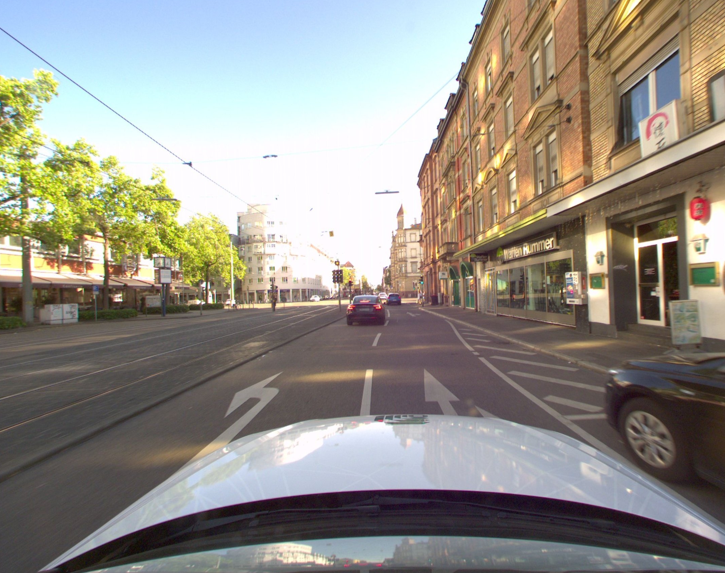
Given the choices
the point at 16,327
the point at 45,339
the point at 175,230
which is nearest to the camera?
the point at 45,339

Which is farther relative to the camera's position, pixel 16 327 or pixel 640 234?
pixel 16 327

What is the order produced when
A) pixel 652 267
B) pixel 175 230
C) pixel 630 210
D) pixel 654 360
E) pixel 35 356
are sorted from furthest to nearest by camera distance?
pixel 175 230, pixel 35 356, pixel 652 267, pixel 630 210, pixel 654 360

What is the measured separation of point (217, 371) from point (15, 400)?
2655mm

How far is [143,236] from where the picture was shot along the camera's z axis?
32.1 m

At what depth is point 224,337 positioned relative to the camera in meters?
12.7

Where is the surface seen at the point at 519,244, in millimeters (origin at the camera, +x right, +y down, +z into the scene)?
(6944, -1821, 13691)

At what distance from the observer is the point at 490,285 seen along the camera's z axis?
18.9m

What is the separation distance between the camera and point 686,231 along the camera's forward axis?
6.26 metres

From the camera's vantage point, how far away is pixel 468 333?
1150cm

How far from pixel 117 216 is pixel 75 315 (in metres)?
8.06

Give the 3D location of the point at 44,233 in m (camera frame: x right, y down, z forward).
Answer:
(-18.85, -3.10, 21.90)

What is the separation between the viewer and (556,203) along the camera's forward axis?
9031 millimetres

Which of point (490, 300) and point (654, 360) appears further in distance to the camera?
point (490, 300)

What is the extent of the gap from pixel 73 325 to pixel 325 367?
2663 centimetres

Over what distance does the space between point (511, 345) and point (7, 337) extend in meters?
24.7

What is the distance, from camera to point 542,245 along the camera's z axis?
11.9 m

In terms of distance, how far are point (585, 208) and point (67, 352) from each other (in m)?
15.9

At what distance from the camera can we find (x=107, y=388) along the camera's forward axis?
594cm

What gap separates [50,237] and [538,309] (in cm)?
2906

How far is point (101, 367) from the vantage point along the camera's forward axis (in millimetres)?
7782

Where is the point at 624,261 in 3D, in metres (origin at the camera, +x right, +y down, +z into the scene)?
(7.37, -0.69, 8.43)

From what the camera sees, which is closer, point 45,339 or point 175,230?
point 45,339
